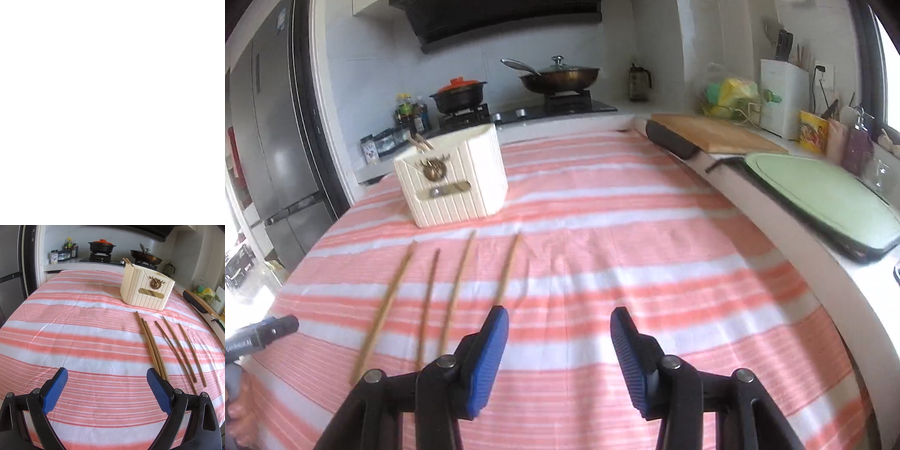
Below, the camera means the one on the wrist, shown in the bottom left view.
From where this photo was taken, how far away is the striped tablecloth at (73, 337), in metres? A rough figure will do. Answer: 0.20
Could you check if the point at (40, 271) is closer to the camera than 0.9 m? (Y/N) Answer: Y.
Say the depth of the cream ribbed utensil holder at (147, 292). In metres, please. A rough figure will do. Answer: 0.30
Which sits closer to the camera, the point at (181, 307) or the point at (164, 286), in this frame? Answer: point at (164, 286)
